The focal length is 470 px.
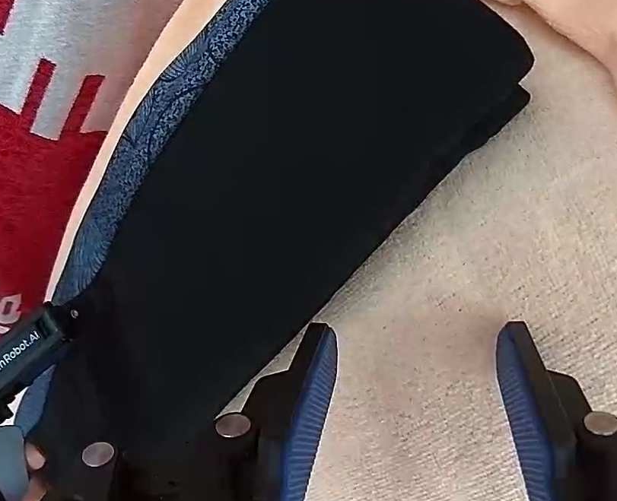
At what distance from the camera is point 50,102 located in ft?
0.830

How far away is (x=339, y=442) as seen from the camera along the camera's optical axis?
14.8 cm

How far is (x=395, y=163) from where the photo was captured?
0.127 meters

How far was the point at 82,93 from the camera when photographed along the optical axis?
0.262m

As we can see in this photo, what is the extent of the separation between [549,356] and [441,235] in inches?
1.77

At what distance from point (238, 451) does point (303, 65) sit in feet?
0.408

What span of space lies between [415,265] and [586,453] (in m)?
0.076

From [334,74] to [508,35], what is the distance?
5.8cm

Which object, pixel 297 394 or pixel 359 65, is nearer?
pixel 297 394

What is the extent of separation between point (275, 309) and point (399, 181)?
6.6 centimetres

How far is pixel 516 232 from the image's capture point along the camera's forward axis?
111 mm

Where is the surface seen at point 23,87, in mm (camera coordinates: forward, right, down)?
(234, -179, -91)

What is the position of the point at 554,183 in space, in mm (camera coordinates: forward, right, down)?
(104, 61, -16)

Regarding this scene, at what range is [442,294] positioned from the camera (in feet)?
0.409

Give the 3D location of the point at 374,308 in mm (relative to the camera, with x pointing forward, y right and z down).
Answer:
(140, 20, 18)

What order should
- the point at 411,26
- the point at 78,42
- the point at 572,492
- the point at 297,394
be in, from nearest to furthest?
the point at 572,492, the point at 297,394, the point at 411,26, the point at 78,42

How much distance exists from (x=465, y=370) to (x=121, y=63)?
259mm

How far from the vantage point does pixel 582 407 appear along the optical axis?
0.074 metres

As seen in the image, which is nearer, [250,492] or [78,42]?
[250,492]

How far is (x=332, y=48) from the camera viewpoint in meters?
0.143

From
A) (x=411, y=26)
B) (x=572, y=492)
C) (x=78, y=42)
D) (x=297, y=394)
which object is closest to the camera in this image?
(x=572, y=492)

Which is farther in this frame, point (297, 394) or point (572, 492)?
point (297, 394)

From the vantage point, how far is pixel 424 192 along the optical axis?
0.125 metres
